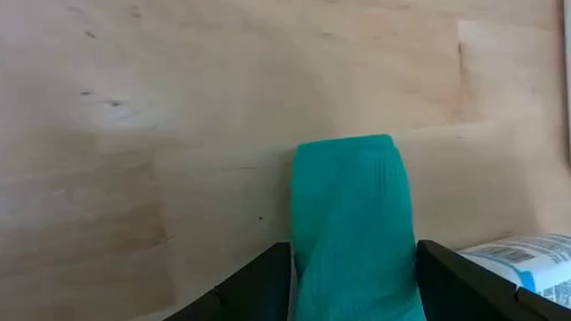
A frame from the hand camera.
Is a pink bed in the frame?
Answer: No
